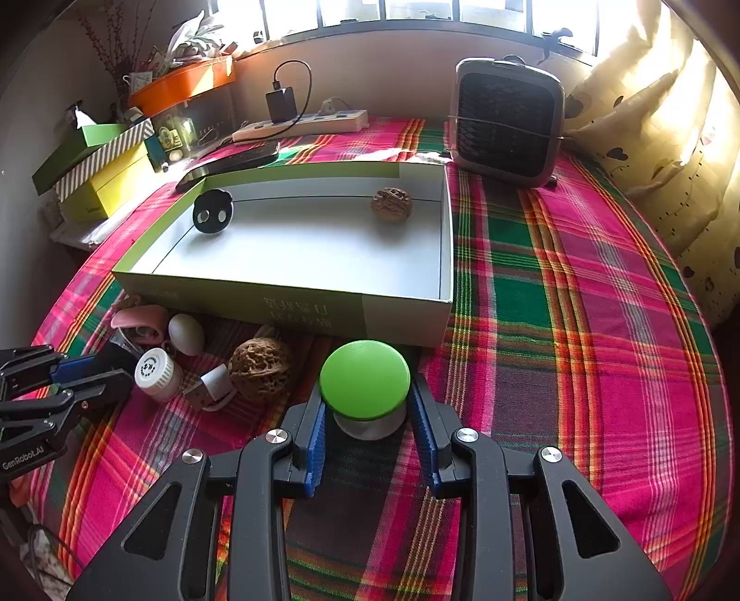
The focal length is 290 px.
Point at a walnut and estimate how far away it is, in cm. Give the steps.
Position in the image: (391, 204)
Edge pixels: (370, 205), (412, 205)
Size in the image = 412 − 370 = 42 px
True size ≈ 3.0 cm
Distance from the camera = focal length × true size ÷ size in the image = 290 × 3.0 ÷ 42 = 20.7 cm
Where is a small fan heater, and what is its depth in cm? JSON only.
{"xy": [507, 122], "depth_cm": 20.4}
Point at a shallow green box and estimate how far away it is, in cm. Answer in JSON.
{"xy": [278, 307], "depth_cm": 13.7}
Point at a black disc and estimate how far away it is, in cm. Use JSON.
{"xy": [213, 210], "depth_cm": 21.7}
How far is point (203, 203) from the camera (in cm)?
21.7
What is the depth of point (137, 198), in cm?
37.6
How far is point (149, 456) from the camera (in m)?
0.107
